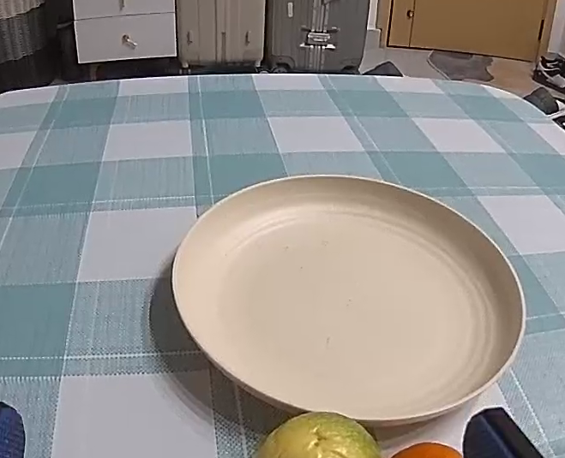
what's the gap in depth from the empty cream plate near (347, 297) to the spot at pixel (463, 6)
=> 195.7 centimetres
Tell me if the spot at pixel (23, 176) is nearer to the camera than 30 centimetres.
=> no
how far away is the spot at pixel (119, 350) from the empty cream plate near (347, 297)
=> 14.1 centimetres
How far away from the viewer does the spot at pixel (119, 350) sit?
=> 28.2 centimetres
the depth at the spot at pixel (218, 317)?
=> 29.3 centimetres
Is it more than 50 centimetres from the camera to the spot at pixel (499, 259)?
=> no
